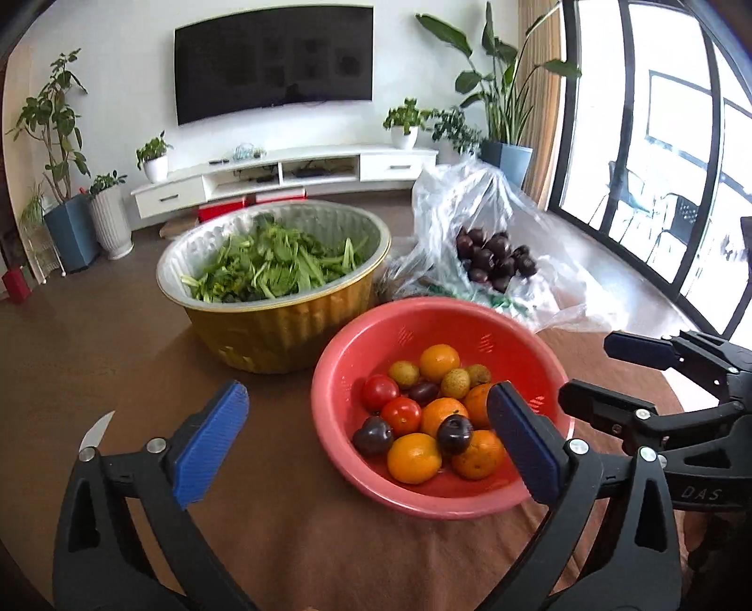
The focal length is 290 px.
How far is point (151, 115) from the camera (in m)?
1.249
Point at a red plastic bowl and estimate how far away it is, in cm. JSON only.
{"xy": [395, 332], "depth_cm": 26.2}
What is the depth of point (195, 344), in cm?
29.1
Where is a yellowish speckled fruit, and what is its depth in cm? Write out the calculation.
Location: (403, 372)
Edge pixels: (395, 362), (414, 384)
Size in the image = √((414 - 395)² + (384 - 362)²) = 29 px
Physical size ≈ 2.6 cm
Distance = focal length · physical size / size in the image = 290 · 2.6 / 29 = 26.0 cm
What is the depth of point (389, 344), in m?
0.261
